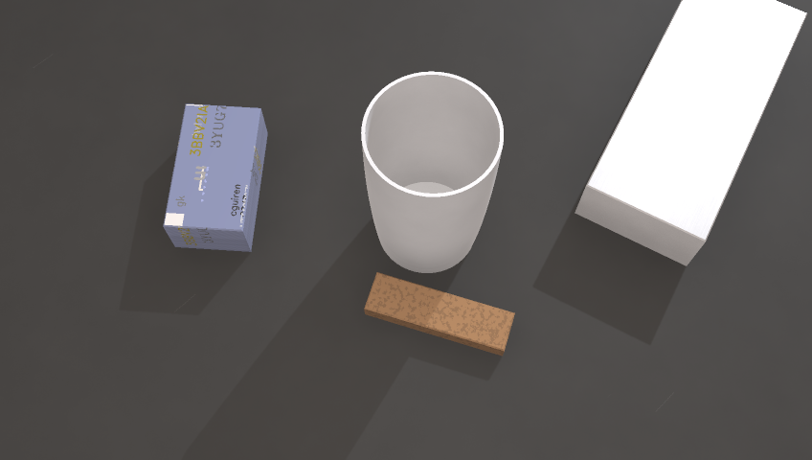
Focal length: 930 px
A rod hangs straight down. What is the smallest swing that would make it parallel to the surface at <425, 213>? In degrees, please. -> about 1°
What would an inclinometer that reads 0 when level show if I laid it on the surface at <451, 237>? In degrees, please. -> about 88°
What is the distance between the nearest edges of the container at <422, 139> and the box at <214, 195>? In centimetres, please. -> about 8 cm
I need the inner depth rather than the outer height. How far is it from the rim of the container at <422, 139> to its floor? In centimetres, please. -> about 12 cm
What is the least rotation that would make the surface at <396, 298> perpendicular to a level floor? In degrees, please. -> about 90°
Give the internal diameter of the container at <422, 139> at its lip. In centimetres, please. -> about 7 cm
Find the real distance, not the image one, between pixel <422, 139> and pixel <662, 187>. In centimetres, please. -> about 15 cm
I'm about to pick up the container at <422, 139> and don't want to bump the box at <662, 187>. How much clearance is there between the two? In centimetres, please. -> about 6 cm
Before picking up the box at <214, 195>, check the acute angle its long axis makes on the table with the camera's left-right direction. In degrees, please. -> about 86°
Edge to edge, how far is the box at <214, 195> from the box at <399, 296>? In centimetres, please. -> about 8 cm
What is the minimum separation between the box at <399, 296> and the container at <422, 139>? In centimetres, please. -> about 1 cm
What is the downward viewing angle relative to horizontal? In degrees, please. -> about 67°
